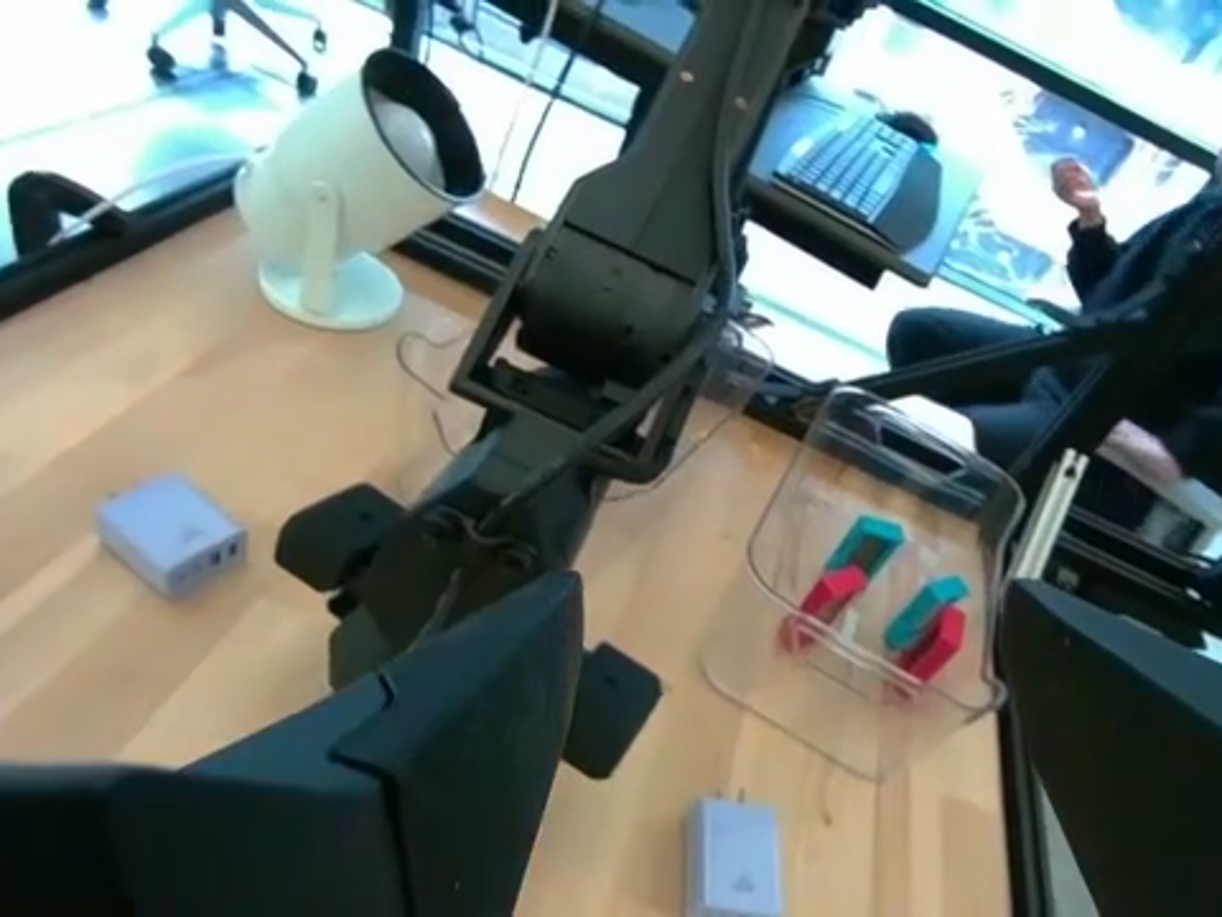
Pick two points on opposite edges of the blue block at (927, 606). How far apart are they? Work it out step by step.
True span ≈ 7.3 cm
Edges: (886, 647), (958, 578)
Span in pixels = sqrt((958 - 886)^2 + (647 - 578)^2) = 100 px
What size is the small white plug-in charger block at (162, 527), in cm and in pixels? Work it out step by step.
True span ≈ 6.2 cm
Edges: (125, 495), (217, 575)
Span in pixels = sqrt((217 - 125)^2 + (575 - 495)^2) = 122 px
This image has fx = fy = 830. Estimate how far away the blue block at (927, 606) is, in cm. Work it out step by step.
Depth = focal length * true span / span in pixels = 830 * 7.3 / 100 = 60.6 cm
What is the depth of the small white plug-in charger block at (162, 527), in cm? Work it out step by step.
Depth = focal length * true span / span in pixels = 830 * 6.2 / 122 = 42.2 cm
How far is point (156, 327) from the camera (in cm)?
55.5
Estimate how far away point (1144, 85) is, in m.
2.953
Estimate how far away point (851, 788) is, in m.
0.510
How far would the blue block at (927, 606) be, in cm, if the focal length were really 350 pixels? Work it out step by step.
Depth = focal length * true span / span in pixels = 350 * 7.3 / 100 = 25.6 cm
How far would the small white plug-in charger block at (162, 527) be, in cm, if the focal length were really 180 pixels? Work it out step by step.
Depth = focal length * true span / span in pixels = 180 * 6.2 / 122 = 9.1 cm
